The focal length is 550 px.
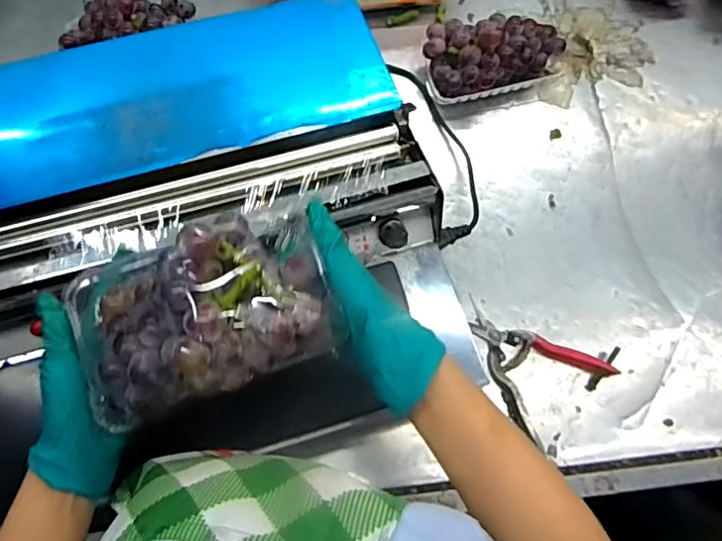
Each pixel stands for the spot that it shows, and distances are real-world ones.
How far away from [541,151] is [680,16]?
35.3cm

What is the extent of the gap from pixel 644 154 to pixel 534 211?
0.600ft

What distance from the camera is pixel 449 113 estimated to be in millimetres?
778

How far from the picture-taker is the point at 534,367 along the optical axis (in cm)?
66.7

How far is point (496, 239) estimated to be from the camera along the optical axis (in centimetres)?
70.5

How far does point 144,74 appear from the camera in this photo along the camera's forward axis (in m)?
0.545

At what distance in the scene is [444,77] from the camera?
28.88 inches

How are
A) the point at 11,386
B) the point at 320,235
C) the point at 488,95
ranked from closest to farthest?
the point at 320,235 < the point at 11,386 < the point at 488,95

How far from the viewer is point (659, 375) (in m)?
0.673

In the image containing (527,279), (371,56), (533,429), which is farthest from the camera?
(527,279)

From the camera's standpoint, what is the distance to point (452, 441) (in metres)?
0.386

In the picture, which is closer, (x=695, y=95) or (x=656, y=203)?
(x=656, y=203)

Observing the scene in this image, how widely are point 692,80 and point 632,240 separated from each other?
0.291m

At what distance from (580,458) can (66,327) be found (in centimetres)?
52.5

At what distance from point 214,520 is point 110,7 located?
66.2 centimetres

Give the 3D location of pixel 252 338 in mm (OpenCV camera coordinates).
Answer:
(-70, 42, 350)

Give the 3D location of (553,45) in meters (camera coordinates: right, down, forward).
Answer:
(0.253, -0.303, 0.741)

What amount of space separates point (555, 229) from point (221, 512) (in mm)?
557

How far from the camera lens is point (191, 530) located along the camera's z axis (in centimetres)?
28.1

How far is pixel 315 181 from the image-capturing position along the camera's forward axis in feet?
1.674

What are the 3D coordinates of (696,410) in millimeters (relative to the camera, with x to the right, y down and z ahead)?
(359, 147, 666)

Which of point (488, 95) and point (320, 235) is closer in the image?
point (320, 235)
